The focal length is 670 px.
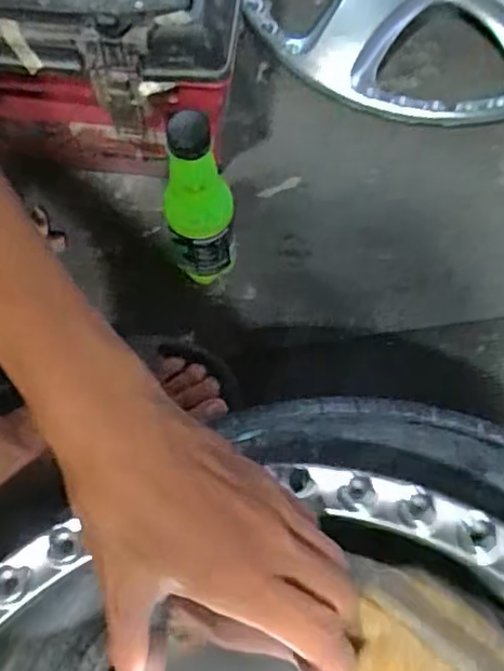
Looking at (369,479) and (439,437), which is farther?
(439,437)

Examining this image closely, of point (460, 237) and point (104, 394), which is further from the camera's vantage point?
point (460, 237)

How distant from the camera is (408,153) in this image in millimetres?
674

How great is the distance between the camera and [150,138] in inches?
23.75

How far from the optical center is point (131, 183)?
26.33 inches

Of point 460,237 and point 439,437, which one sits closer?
point 439,437

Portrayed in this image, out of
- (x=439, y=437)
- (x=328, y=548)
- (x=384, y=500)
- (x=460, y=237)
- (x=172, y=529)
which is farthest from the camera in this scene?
(x=460, y=237)

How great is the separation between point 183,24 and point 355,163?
256mm

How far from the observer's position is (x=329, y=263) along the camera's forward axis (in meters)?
0.649

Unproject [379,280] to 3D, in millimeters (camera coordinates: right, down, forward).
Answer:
(122, -53, 640)

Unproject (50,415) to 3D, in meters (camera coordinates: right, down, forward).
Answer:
(-0.085, 0.034, 0.280)

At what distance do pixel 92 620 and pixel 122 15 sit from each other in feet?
1.334

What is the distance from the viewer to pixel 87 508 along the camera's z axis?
0.916 feet

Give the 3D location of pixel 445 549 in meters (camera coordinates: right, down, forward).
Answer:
(0.103, 0.114, 0.356)

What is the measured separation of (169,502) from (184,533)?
0.044 feet

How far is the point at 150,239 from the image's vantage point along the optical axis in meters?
0.659

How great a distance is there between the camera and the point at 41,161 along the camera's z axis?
0.652 m

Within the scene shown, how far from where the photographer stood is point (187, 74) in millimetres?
495

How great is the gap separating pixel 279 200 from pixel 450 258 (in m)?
0.177

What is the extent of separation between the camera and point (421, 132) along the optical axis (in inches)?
26.76

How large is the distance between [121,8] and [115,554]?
0.384 meters

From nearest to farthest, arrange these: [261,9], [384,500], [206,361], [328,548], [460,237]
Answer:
[328,548] < [384,500] < [206,361] < [460,237] < [261,9]

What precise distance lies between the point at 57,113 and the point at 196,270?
0.180 metres
